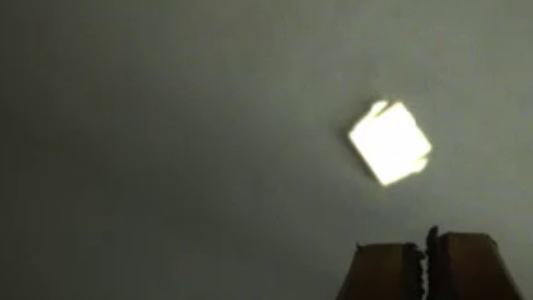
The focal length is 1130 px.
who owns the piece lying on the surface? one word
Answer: Unknown
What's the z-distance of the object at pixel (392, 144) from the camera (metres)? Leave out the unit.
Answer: 0.381
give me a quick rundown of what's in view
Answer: A small, bright white, squarish piece with little protrusions sits at an angle on a plain grey surface. Two dark brownish gripper jaws with rough inner edges poke in at the bottom right. The rest of the surface looks empty.
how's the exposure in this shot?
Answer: It's uneven: most of the frame is dim, while the small object is blown out to white.
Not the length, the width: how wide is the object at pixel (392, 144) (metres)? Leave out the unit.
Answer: 0.023
